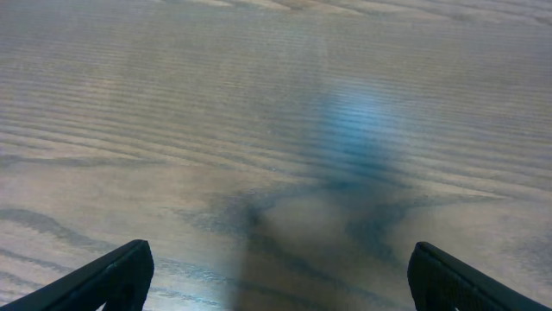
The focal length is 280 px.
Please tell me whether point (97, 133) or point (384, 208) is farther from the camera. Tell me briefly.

The farther one is point (97, 133).

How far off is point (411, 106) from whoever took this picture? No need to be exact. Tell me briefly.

It's about 232 mm away.

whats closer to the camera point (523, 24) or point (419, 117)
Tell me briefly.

Point (419, 117), I think.

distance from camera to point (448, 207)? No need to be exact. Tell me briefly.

Looks like 195 mm.

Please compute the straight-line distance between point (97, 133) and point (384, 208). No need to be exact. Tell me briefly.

roughly 238 mm

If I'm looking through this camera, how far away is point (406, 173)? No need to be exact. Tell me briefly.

Depth: 207 mm.

